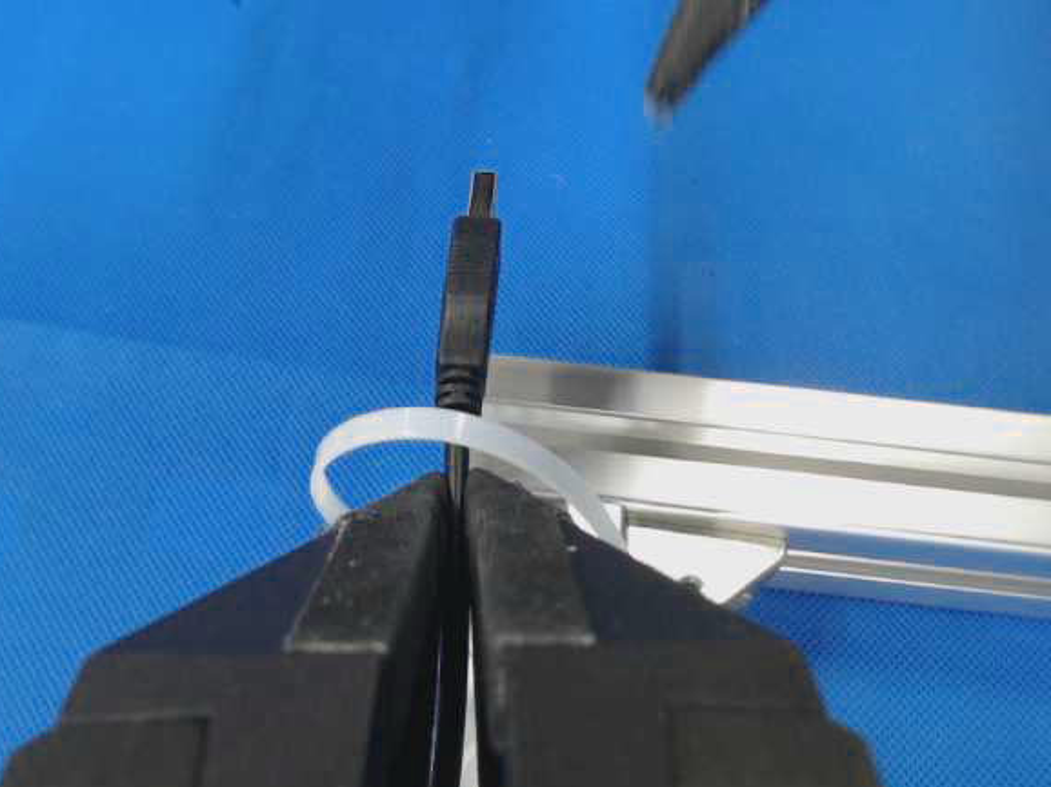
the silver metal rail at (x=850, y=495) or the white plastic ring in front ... white plastic ring
